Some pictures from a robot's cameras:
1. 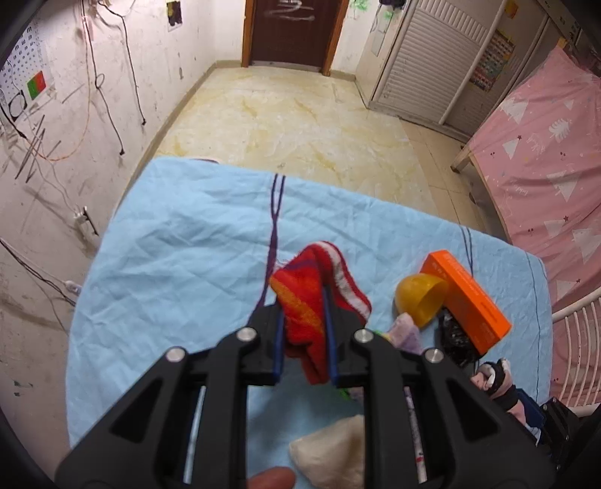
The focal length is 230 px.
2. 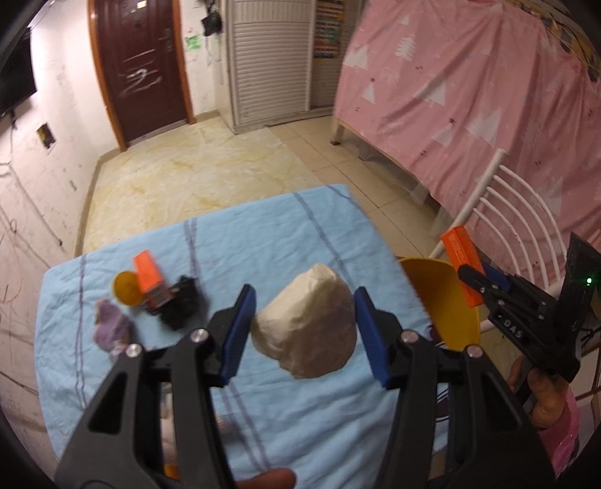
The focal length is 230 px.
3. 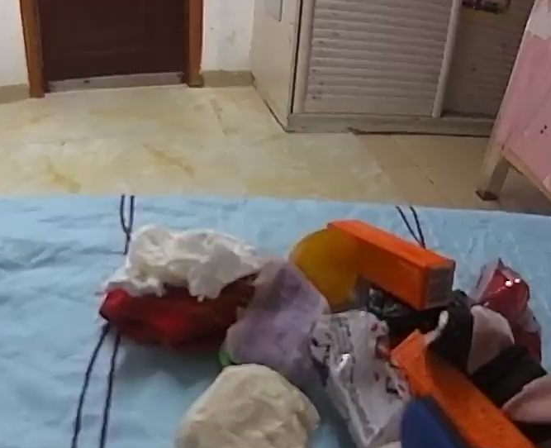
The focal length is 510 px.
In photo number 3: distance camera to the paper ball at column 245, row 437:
18.1 cm
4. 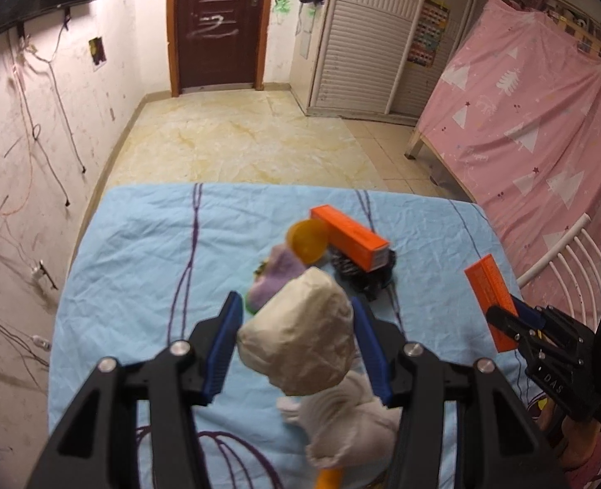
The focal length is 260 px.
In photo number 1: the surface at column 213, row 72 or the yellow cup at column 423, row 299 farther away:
The surface at column 213, row 72
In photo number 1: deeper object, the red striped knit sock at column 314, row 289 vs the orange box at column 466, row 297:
The orange box
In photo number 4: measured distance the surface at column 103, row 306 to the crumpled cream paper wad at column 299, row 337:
21.6 cm
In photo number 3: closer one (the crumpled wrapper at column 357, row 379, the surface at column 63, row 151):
The crumpled wrapper at column 357, row 379
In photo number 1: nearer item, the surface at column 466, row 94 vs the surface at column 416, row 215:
The surface at column 416, row 215
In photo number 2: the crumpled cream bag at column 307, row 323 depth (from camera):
9.0 cm
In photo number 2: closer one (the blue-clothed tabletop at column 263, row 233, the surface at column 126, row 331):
The surface at column 126, row 331
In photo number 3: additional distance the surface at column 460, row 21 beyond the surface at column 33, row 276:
191.6 cm
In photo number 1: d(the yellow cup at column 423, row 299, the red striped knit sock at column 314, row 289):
8.1 cm
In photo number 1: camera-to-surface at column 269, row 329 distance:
8.3 cm
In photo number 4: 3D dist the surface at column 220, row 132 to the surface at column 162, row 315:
175.6 cm
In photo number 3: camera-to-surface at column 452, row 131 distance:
248.8 cm
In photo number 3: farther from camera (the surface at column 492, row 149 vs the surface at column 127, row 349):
The surface at column 492, row 149
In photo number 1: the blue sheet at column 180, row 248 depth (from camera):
15.4 cm
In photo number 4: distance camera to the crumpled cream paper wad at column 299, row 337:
9.0 cm
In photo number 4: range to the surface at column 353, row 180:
155.1 cm
